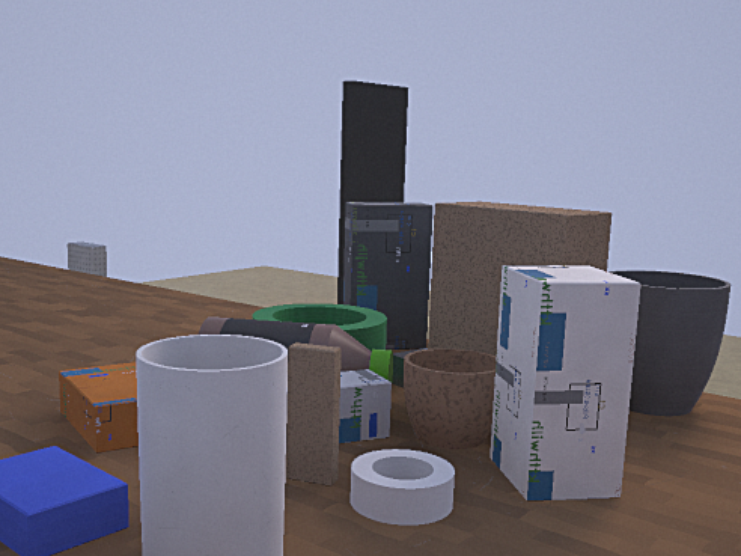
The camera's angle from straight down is 81°.
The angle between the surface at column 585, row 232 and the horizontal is 90°.
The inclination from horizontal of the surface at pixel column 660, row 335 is 86°.
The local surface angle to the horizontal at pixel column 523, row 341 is 90°.
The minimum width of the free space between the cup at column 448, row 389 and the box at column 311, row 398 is 0.072 metres.
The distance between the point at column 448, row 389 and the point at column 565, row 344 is 0.092 metres.
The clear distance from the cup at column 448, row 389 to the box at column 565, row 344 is 0.009 metres.
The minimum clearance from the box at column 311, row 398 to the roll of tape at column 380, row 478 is 0.014 metres.
